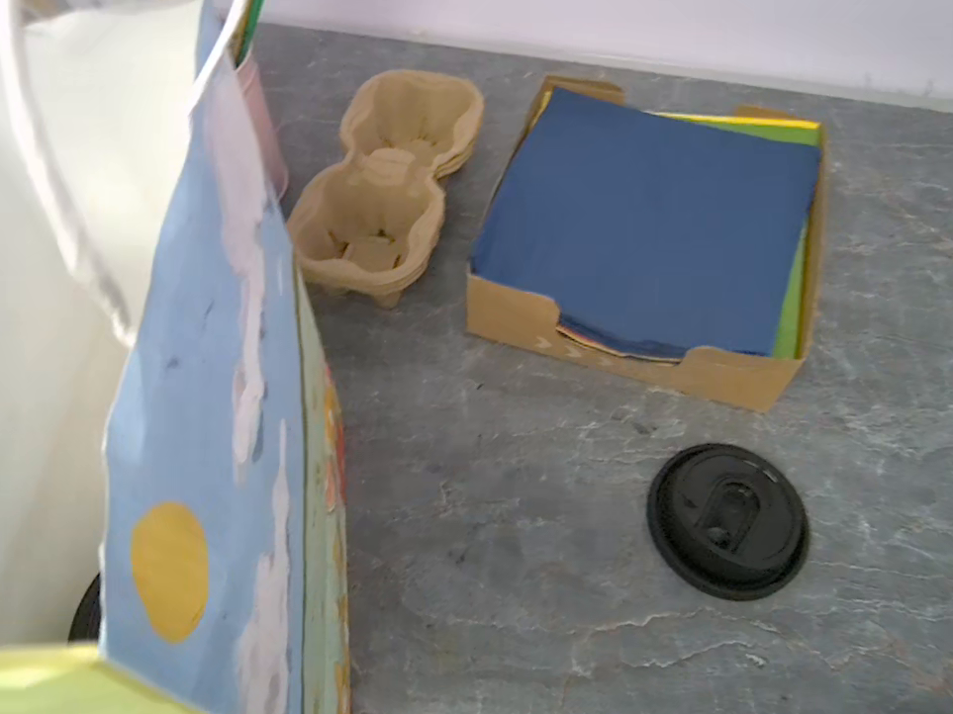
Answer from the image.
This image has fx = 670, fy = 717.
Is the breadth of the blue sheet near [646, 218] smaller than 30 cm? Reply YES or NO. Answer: YES.
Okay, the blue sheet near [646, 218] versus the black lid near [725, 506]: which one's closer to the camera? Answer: black lid
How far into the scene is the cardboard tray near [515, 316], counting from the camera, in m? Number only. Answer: 0.443
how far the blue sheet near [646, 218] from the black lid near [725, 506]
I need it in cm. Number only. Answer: 19.1
